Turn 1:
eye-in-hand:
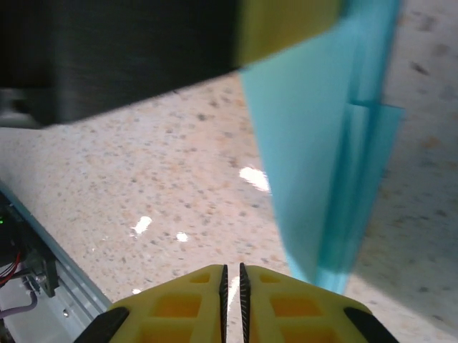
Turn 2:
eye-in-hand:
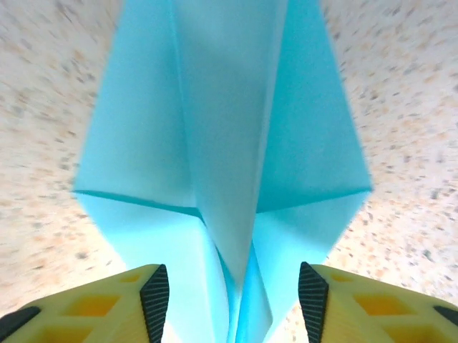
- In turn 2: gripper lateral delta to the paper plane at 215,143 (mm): left by 8
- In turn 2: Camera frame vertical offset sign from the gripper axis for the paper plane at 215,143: up
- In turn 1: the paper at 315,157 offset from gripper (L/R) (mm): right by 27
